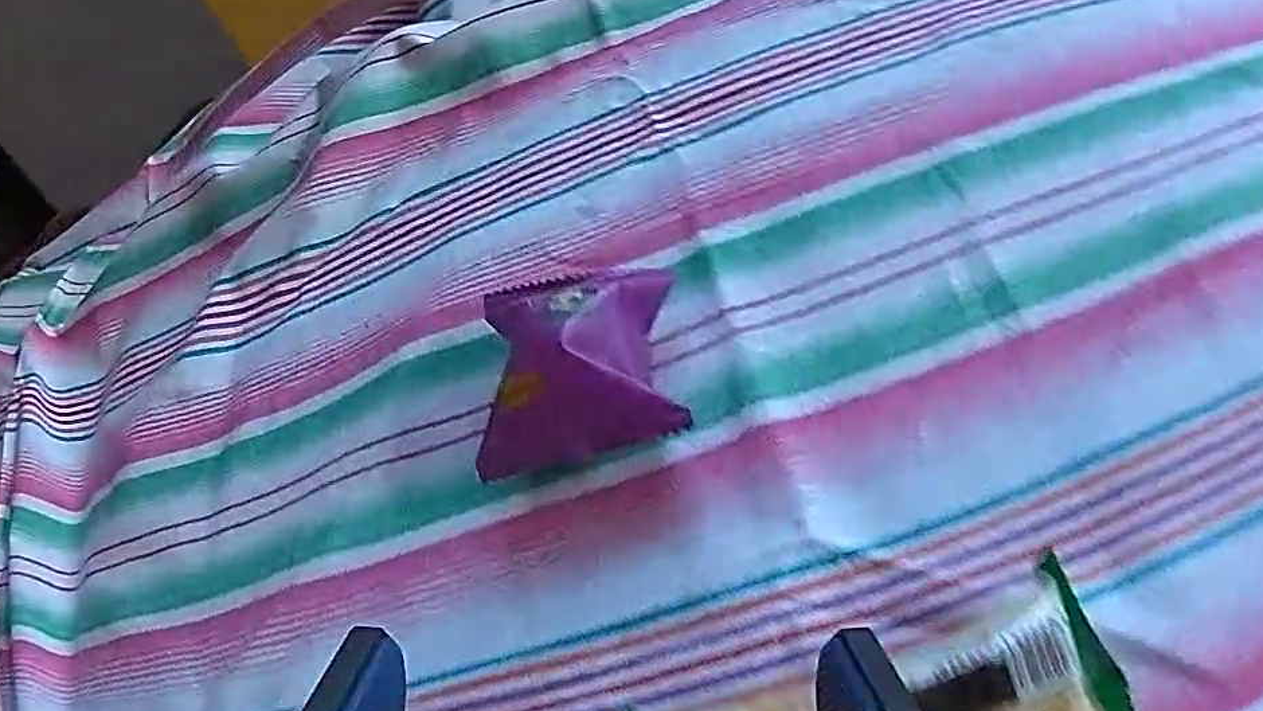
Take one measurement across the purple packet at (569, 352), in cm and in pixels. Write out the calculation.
Real size ≈ 4.8 cm
Endpoints: (556, 279), (590, 459)
Size in pixels = √((590 − 556)² + (459 − 279)²) = 183 px
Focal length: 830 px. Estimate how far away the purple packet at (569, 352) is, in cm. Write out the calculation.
Depth = focal length × real size ÷ size in pixels = 830 × 4.8 ÷ 183 = 21.8 cm
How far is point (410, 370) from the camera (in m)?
0.261
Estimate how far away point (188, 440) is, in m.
0.288
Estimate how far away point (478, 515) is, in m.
0.229
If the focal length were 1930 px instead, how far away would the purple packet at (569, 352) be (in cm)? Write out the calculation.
Depth = focal length × real size ÷ size in pixels = 1930 × 4.8 ÷ 183 = 50.6 cm
